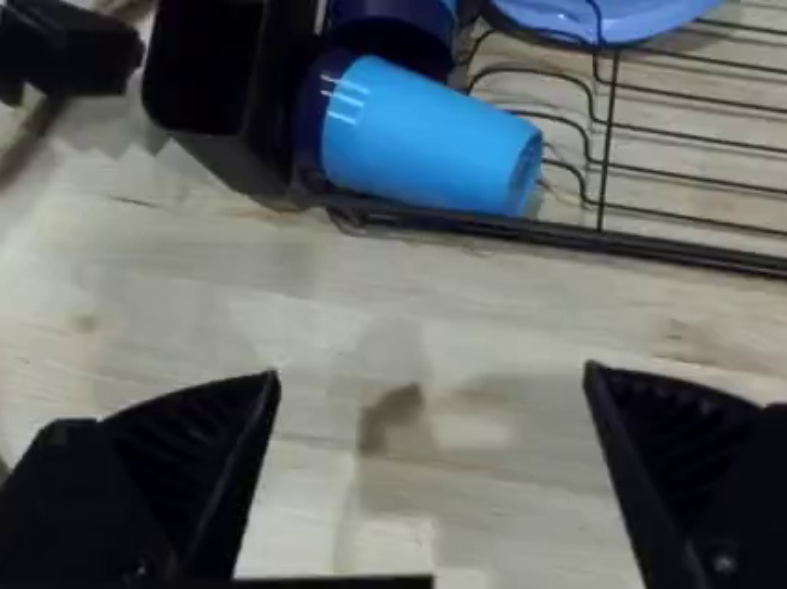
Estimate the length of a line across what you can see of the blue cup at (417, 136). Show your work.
Physical size: about 6.4 cm
Edge pixels: (396, 201), (435, 84)
Size in pixels = sqrt((435 - 396)^2 + (201 - 84)^2) = 123 px
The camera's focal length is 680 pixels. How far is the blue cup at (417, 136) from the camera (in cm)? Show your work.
Distance = focal length * physical size / size in pixels = 680 * 6.4 / 123 = 35.4 cm
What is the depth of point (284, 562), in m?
0.41
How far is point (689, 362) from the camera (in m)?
0.43
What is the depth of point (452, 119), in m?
0.34
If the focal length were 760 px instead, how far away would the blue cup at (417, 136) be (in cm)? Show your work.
Distance = focal length * physical size / size in pixels = 760 * 6.4 / 123 = 39.5 cm
